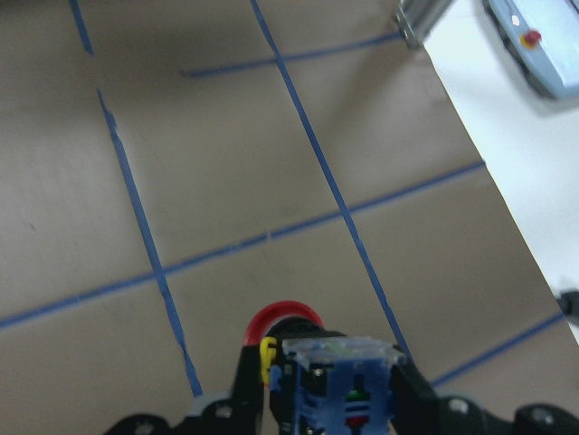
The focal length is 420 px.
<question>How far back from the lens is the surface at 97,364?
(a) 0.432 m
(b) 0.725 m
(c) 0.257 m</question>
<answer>a</answer>
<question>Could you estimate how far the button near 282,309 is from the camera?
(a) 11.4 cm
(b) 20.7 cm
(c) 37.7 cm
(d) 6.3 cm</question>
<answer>b</answer>
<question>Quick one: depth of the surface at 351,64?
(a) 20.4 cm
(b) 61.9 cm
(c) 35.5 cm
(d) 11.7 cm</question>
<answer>b</answer>
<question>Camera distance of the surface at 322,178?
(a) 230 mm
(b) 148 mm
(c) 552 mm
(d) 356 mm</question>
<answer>c</answer>
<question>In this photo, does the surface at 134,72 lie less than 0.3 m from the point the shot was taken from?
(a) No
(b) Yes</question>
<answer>a</answer>
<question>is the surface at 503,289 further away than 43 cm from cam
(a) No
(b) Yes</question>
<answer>b</answer>
